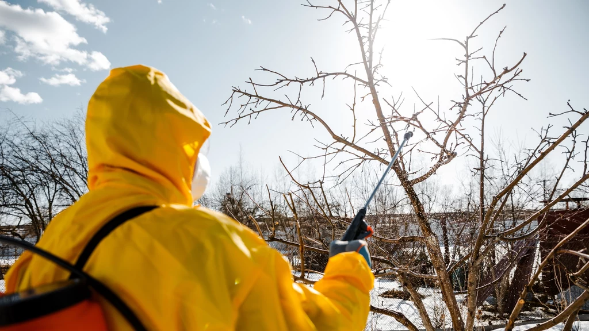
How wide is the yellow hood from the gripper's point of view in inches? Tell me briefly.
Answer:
Probably around 11.5 inches.
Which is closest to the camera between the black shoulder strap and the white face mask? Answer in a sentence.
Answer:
The nearer one is the black shoulder strap.
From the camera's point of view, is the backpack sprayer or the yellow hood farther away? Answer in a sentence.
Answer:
It would be the backpack sprayer.
